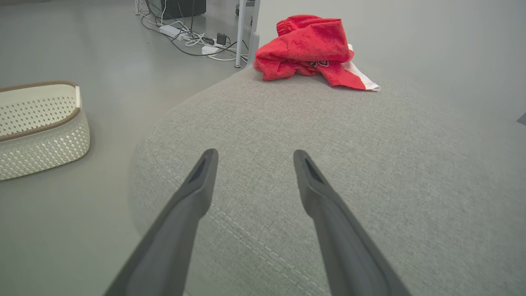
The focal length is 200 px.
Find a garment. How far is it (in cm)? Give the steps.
Position in the image: (309, 52)
Endpoints: (317, 74), (322, 18)
Size in the image = sqrt((322 - 317)**2 + (74 - 18)**2) = 56 px
Physical size ~ 8.4 cm
Distance from the camera = focal length * physical size / size in the image = 200 * 8.4 / 56 = 30.0 cm
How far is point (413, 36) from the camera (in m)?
0.625
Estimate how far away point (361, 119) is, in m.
0.262
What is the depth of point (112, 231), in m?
0.490
